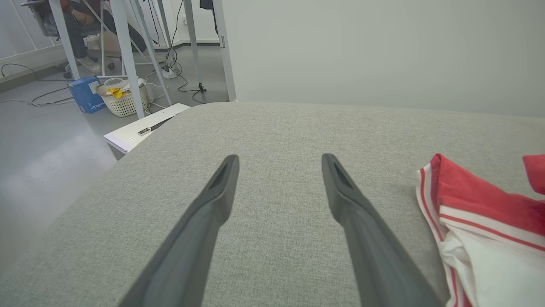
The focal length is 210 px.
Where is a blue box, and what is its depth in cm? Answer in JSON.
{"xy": [90, 101], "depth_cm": 129.3}
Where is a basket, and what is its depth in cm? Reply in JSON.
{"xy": [120, 105], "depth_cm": 120.4}
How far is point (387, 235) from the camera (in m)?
0.07
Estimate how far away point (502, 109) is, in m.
0.51
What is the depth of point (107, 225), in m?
0.22
